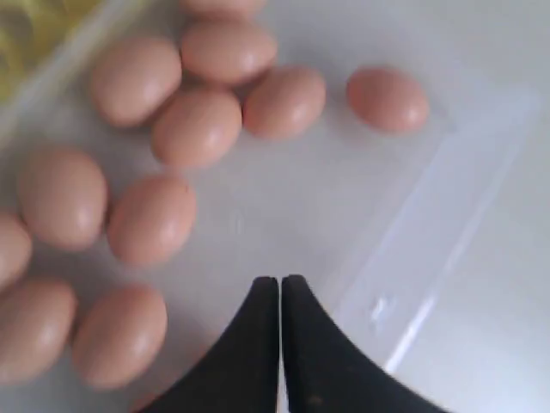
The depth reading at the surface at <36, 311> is 8.1 inches.
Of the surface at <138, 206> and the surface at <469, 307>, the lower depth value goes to the surface at <138, 206>.
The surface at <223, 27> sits 9.2 inches from the camera.
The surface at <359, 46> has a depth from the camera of 12.6 inches.
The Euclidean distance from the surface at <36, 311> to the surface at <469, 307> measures 11.9 inches.
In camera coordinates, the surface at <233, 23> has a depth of 9.4 inches.
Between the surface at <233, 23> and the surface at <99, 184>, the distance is 4.5 inches.
